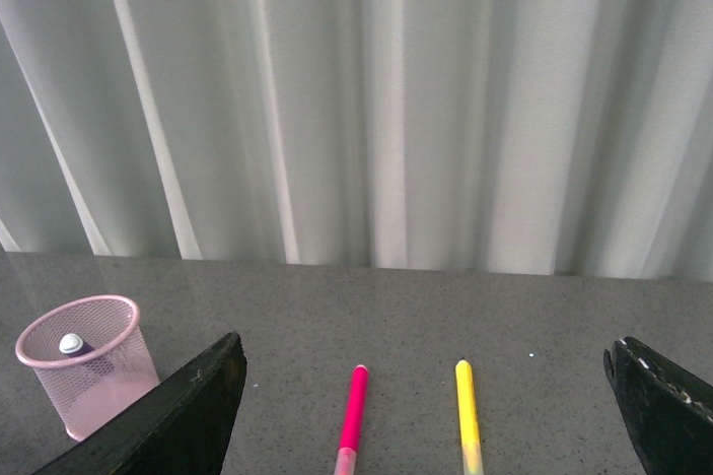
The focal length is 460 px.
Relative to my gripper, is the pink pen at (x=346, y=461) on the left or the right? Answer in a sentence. The pink pen at (x=346, y=461) lies to the gripper's left.
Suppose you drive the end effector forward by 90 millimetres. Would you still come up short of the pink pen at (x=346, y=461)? yes
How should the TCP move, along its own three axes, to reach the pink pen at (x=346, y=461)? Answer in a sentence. Using the gripper's own axes, the move from the fingertips to the pink pen at (x=346, y=461) is 37 millimetres left, 271 millimetres down and 126 millimetres forward.
